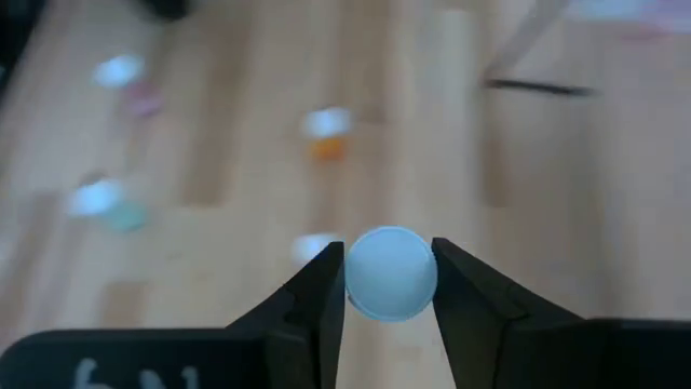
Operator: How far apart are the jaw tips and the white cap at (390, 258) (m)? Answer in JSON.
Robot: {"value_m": 0.018}
